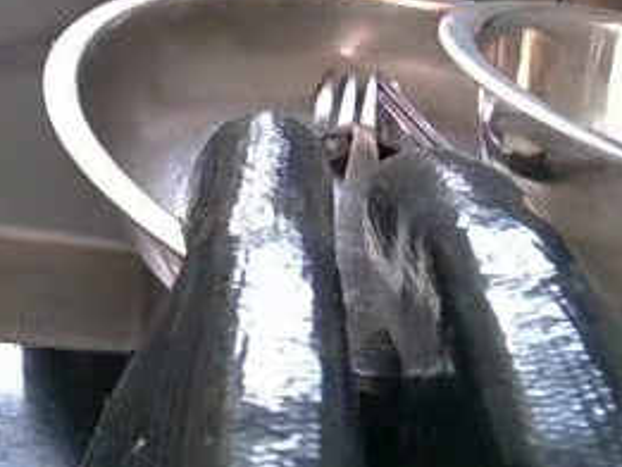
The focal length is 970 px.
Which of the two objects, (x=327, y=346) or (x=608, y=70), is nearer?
(x=327, y=346)

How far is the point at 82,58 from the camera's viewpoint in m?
0.17

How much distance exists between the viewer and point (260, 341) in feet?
0.20

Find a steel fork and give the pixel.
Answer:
[351, 213]

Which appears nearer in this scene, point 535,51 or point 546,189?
point 546,189

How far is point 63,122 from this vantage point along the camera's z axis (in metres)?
0.14

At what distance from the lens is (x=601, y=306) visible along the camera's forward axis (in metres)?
0.07

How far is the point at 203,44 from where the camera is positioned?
217mm

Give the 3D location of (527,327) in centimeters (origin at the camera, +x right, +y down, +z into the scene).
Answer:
(1.4, 0.6, 6.6)

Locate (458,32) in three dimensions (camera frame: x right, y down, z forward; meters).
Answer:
(0.029, -0.040, 0.192)

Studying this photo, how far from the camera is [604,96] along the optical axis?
9.11 inches

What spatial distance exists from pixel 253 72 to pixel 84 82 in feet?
0.23

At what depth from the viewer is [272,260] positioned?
68 mm

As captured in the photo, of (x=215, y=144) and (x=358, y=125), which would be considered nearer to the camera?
(x=215, y=144)

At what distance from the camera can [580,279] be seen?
2.79 inches

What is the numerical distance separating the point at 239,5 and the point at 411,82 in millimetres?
47

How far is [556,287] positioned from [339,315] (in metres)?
0.01
